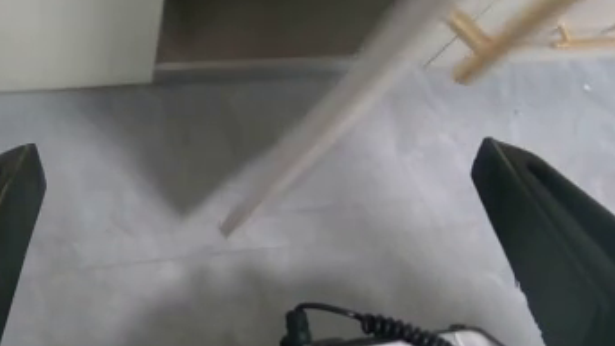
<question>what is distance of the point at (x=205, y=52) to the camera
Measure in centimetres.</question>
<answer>72.2 cm</answer>
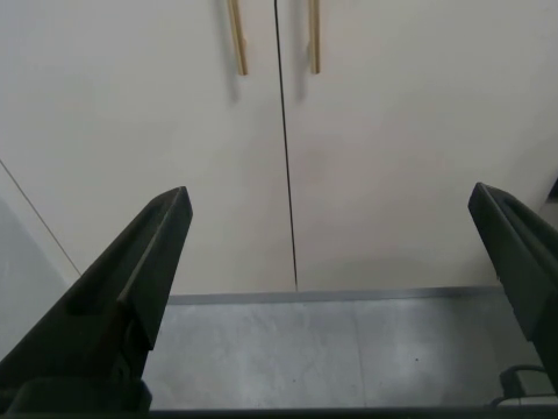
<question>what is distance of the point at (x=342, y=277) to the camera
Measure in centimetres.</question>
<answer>67.4 cm</answer>
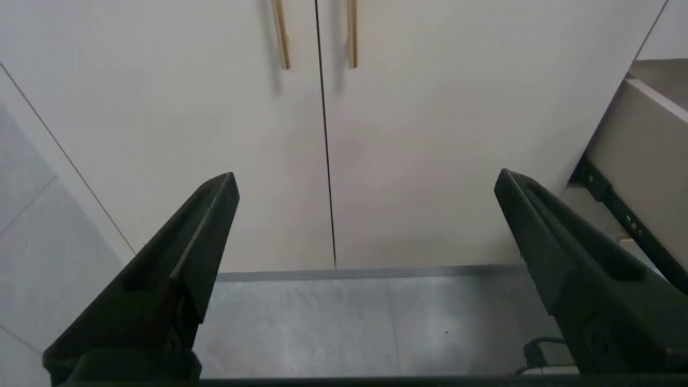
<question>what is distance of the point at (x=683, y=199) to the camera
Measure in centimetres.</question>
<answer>40.0 cm</answer>
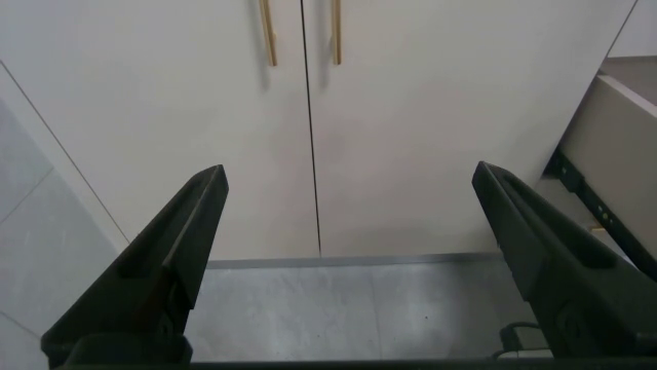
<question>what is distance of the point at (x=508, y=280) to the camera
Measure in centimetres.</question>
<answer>75.7 cm</answer>
